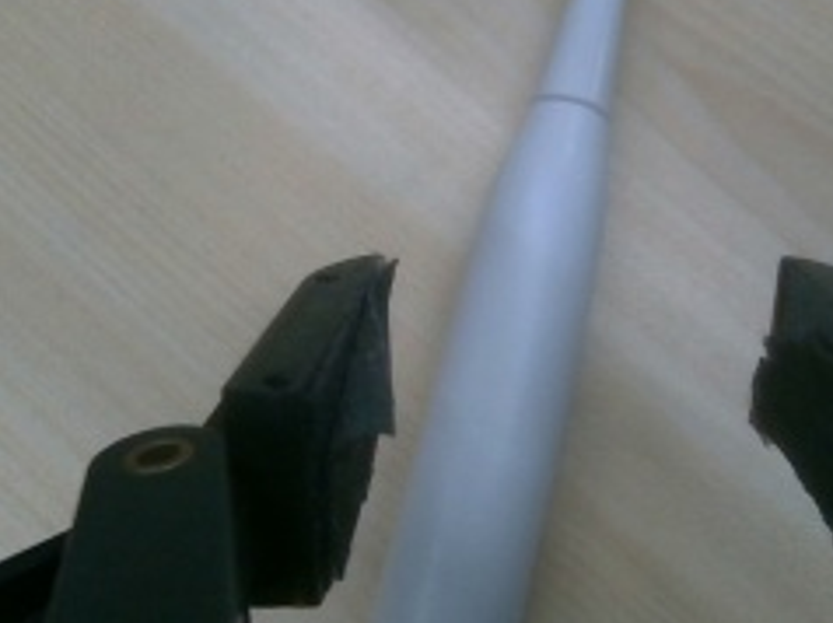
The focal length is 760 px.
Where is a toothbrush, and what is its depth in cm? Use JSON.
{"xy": [456, 582], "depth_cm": 13.2}
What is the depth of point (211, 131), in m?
0.165
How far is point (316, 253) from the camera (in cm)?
15.9
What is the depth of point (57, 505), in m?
0.150
